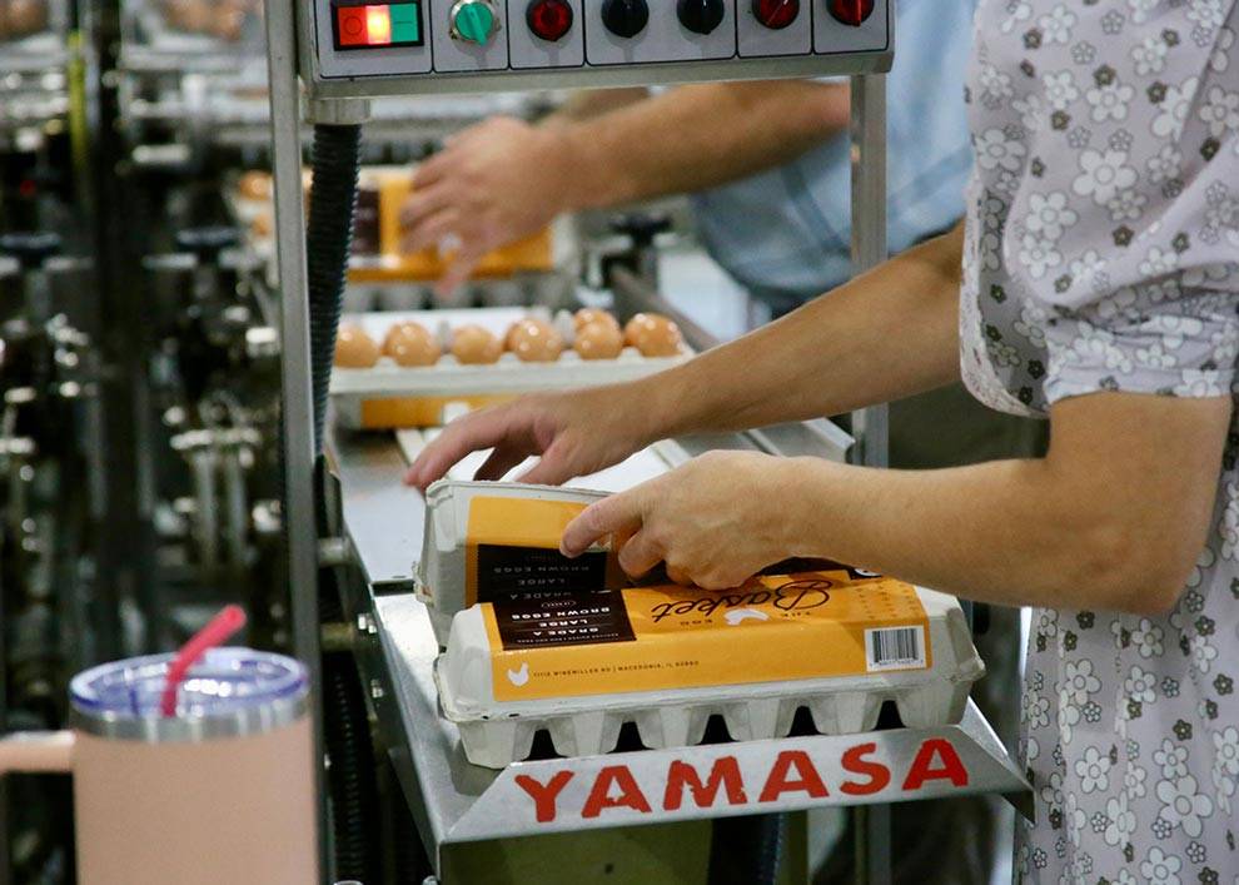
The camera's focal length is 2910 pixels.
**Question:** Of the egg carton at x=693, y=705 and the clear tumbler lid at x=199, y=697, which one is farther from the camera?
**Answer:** egg carton

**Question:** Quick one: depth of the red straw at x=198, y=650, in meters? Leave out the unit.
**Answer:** 1.19

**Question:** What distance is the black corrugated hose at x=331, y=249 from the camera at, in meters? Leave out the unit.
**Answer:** 1.90

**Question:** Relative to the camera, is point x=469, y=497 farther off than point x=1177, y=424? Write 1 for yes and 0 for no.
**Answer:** 1

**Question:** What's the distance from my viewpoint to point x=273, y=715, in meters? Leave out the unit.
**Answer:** 1.17

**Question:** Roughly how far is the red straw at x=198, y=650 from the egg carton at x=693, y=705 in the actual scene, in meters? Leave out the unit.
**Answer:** 0.41

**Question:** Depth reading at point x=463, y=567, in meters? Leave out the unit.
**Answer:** 1.65

